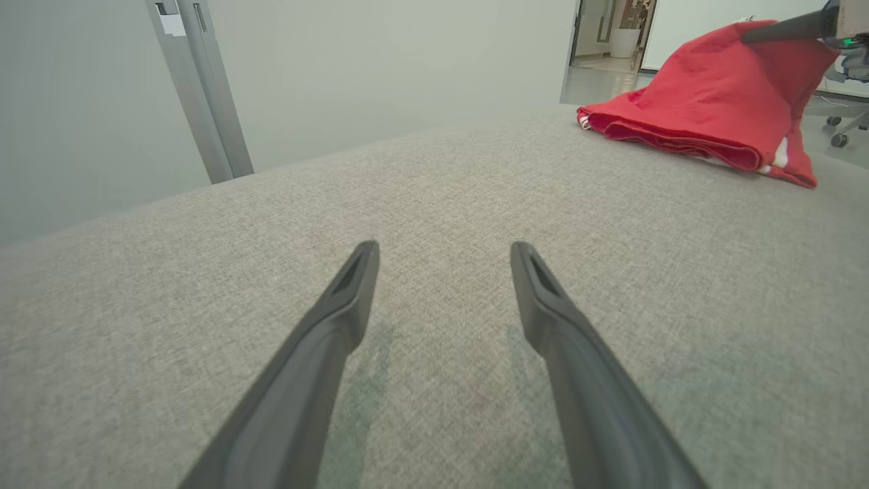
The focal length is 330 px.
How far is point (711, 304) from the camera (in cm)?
13.3
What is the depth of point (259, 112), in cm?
53.4
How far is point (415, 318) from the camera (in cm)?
12.3
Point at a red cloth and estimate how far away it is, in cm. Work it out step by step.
Position in the image: (719, 106)
Opposite edges: (695, 156), (727, 26)
Span in the image = sqrt((727 - 695)**2 + (156 - 26)**2) = 134 px
Real span ~ 10.7 cm
Distance from the camera = focal length * real span / span in the image = 330 * 10.7 / 134 = 26.4 cm
